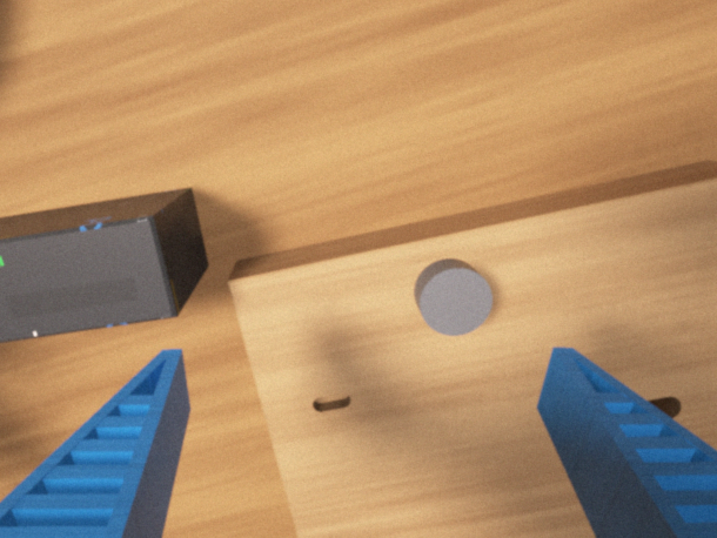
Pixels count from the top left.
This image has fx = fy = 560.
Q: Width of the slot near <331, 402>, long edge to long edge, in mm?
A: 4 millimeters
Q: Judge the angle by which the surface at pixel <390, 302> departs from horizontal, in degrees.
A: 0 deg
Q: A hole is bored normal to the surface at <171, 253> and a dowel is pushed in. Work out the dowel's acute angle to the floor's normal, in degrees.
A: 90 deg
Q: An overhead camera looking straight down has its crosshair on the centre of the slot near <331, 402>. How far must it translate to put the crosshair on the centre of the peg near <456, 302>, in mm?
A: 41 millimeters
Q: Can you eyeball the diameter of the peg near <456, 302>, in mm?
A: 17 millimeters
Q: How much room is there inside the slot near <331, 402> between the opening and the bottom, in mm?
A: 5 millimeters
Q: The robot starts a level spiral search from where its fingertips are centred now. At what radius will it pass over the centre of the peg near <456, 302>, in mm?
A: 24 millimeters
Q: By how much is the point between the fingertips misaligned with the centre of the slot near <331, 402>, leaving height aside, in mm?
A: 30 millimeters
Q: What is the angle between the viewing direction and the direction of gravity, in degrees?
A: 18 deg
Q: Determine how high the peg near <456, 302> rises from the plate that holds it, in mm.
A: 8 millimeters
